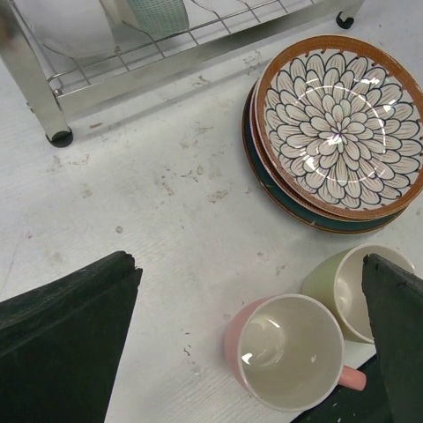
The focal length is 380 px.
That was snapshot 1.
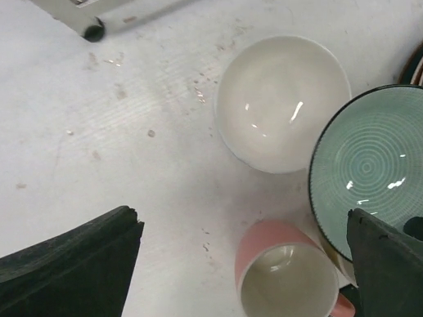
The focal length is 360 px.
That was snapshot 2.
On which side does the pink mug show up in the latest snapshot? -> right
